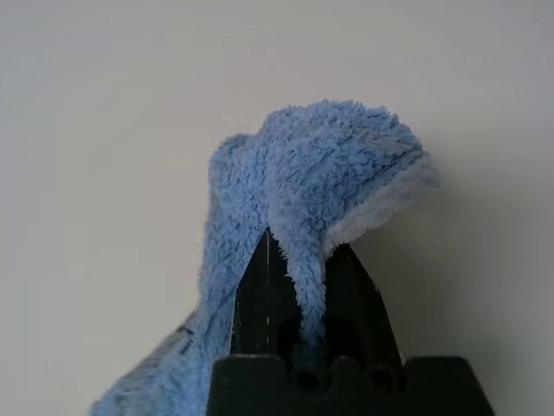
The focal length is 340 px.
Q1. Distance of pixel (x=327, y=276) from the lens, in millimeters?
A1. 89 millimeters

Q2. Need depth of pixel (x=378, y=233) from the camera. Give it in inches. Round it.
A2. 6 inches

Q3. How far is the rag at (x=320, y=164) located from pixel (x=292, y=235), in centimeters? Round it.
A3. 2 centimeters

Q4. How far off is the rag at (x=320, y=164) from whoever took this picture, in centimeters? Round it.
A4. 10 centimeters

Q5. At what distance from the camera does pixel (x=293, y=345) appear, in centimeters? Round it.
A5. 8 centimeters

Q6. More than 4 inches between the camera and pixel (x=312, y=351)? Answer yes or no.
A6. no

